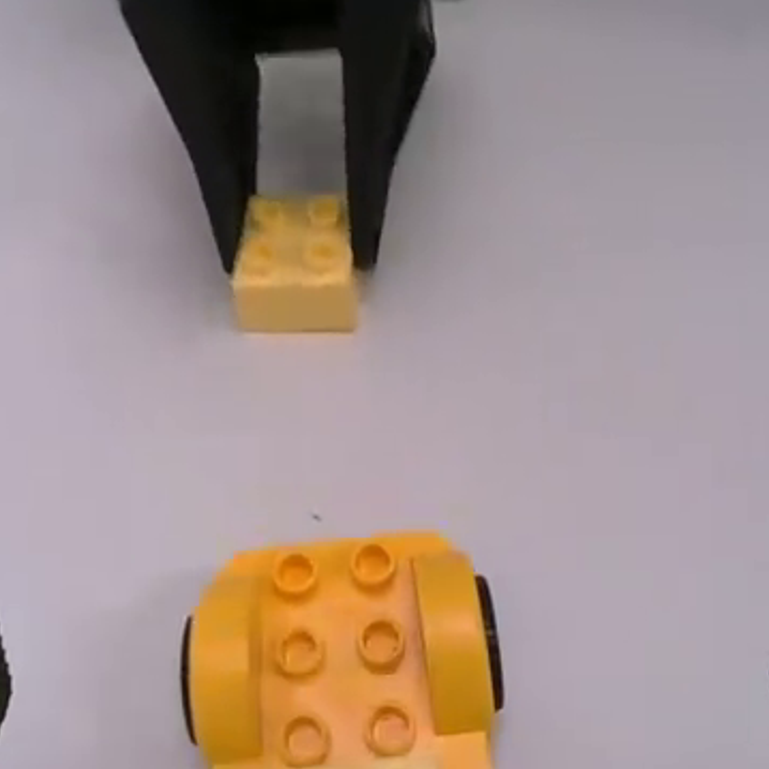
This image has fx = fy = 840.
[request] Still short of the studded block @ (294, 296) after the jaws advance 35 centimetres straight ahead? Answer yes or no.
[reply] No
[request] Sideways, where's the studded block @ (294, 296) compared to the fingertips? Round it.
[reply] 0.03 metres to the left, more or less.
